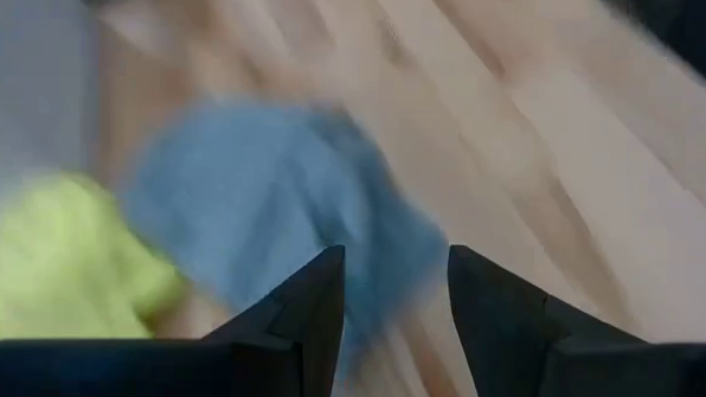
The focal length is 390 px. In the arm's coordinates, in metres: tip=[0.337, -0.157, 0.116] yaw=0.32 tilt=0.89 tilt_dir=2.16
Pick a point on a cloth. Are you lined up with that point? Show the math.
Cloth: at (77, 283)
Spot straight below the gripper: (454, 333)
Gap right in the image ≈ -0.237 m
Gap up in the image ≈ 0.035 m
Image right, in the arm's axes = (cos(yaw), sin(yaw)) = (cos(0.32), sin(0.32)) = (0.949, 0.315)
Image up, in the arm's axes = (-sin(yaw), cos(yaw)) = (-0.315, 0.949)
Move = gap right * image right + gap up * image up = -0.237 * (0.949, 0.315) + 0.035 * (-0.315, 0.949) = (-0.236, -0.041) m
New position = tip + move = (0.337, -0.157) + (-0.236, -0.041) = (0.101, -0.198) m
Distance to move = sqrt((-0.236)^2 + (-0.041)^2) = 0.240 m
Lined up (within 0.02 m)? 0.240 >= 0.02, so no
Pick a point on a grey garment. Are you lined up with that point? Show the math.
Grey garment: at (260, 187)
Spot straight below the gripper: (454, 333)
Gap right in the image ≈ -0.105 m
Gap up in the image ≈ 0.085 m
Image right, in the arm's axes = (cos(yaw), sin(yaw)) = (cos(0.32), sin(0.32)) = (0.949, 0.315)
Image up, in the arm's axes = (-sin(yaw), cos(yaw)) = (-0.315, 0.949)
Move = gap right * image right + gap up * image up = -0.105 * (0.949, 0.315) + 0.085 * (-0.315, 0.949) = (-0.126, 0.048) m
New position = tip + move = (0.337, -0.157) + (-0.126, 0.048) = (0.211, -0.109) m
Distance to move = sqrt((-0.126)^2 + 0.048^2) = 0.135 m
Lined up (within 0.02 m)? 0.135 >= 0.02, so no
